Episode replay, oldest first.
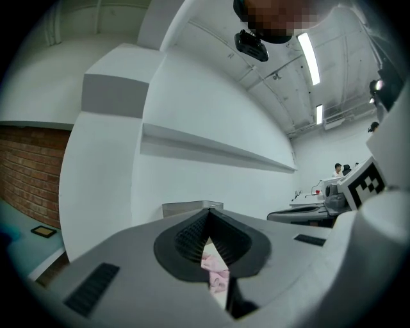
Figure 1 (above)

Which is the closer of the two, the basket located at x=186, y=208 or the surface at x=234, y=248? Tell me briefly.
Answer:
It's the surface at x=234, y=248.
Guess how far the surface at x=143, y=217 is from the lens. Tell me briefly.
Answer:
Roughly 49.9 centimetres from the viewpoint.
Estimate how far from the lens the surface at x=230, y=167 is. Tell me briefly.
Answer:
Approximately 103.8 centimetres.
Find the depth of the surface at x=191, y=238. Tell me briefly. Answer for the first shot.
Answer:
The surface at x=191, y=238 sits about 6.8 centimetres away.
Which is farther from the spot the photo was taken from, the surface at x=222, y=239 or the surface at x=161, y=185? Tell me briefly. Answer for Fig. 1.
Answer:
It would be the surface at x=161, y=185.
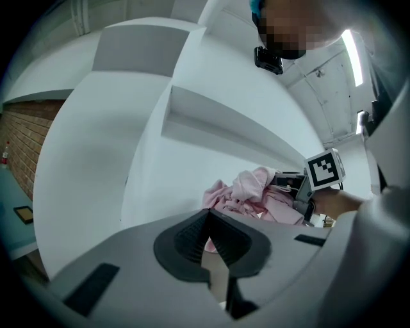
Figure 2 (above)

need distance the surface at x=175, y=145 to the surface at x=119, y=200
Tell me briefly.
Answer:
Looks like 31.0 centimetres.
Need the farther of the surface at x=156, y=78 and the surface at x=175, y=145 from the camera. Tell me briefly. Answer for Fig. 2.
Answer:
The surface at x=175, y=145 lies farther out.
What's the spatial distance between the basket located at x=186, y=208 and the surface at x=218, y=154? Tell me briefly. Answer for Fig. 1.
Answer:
I'd say 59.1 centimetres.
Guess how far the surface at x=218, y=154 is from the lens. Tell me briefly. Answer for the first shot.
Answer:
Roughly 98.3 centimetres.
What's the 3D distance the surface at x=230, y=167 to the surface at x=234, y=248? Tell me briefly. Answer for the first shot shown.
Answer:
Around 100.6 centimetres, point to point.
